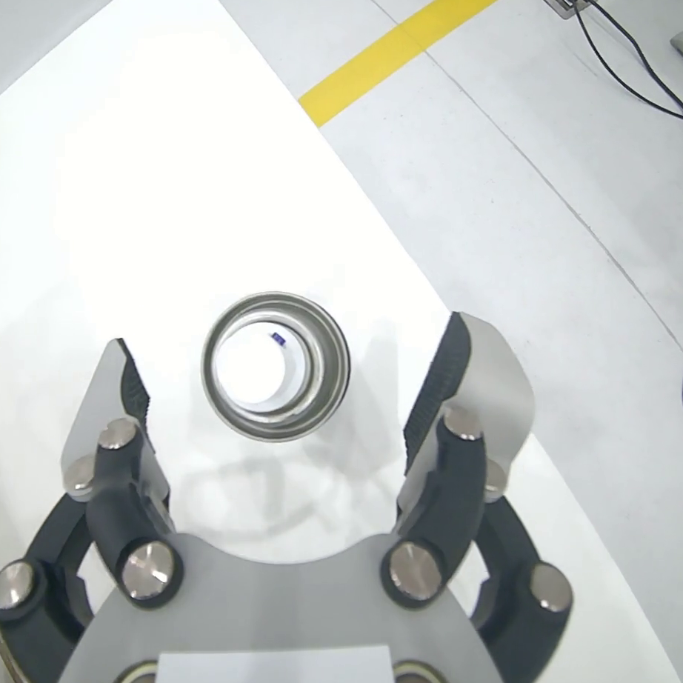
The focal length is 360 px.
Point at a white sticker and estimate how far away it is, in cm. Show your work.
Location: (277, 674)
Endpoints: (157, 673), (392, 673)
Apparent size = 392 - 157 = 235 px
True size ~ 3.4 cm
Depth = focal length * true size / apparent size = 360 * 3.4 / 235 = 5.2 cm
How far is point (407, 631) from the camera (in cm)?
5.3
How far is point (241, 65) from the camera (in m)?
0.215
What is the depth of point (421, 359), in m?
0.185
